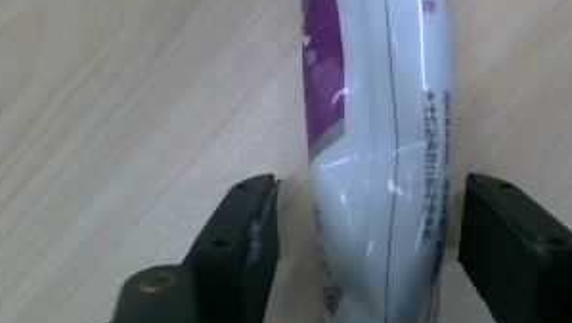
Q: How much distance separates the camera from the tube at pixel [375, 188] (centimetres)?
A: Maybe 8.6 centimetres.
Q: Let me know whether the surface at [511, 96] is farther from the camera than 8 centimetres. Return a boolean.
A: true
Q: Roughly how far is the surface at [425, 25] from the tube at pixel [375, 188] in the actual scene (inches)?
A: My estimate is 1.4 inches.
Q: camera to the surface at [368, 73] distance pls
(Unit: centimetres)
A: 8.8 centimetres from the camera.
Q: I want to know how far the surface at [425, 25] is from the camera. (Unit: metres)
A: Looks like 0.085 metres.
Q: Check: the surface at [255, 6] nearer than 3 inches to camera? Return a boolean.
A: false
